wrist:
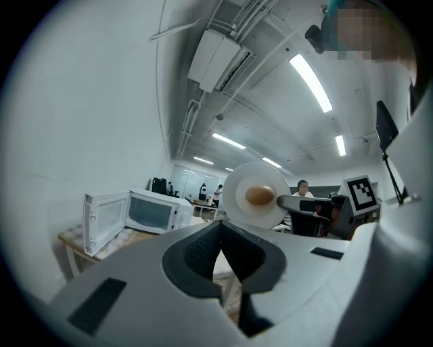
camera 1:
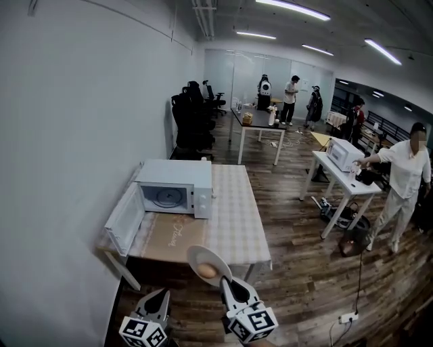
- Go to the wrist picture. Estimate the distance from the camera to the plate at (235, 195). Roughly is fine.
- 0.2 m
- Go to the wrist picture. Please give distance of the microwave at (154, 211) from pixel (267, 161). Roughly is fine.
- 4.1 m
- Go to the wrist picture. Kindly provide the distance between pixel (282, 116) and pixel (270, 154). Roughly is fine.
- 2.7 m
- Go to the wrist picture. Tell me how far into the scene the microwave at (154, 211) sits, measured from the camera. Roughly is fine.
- 0.6 m
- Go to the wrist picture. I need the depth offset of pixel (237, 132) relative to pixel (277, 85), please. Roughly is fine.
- 2.3 m
